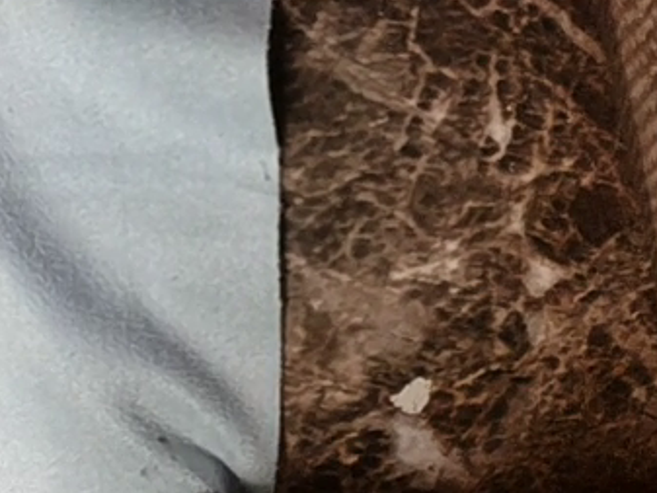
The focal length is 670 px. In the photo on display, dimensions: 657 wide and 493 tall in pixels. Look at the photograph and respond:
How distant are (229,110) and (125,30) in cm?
2.0

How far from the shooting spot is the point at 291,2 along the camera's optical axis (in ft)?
0.292

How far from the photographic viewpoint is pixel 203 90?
0.299 feet

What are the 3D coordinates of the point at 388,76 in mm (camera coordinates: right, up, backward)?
(9, 23, -89)

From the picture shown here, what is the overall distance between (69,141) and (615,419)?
92mm

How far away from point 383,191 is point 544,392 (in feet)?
0.124

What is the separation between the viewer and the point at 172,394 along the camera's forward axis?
0.097 metres

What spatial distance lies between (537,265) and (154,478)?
0.217 ft

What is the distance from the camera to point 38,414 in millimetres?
100

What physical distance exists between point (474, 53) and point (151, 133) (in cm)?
4.7

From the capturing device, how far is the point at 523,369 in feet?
0.305

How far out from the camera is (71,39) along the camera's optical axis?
0.299 feet

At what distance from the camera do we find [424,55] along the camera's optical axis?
0.291 ft

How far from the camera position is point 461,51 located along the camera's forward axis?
3.47 inches

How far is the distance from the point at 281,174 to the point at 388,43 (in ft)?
0.077

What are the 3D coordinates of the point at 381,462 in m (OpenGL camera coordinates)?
(0.008, -0.032, -0.096)

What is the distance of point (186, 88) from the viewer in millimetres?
91

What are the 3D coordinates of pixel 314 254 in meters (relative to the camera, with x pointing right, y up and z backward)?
(-0.002, -0.001, -0.093)
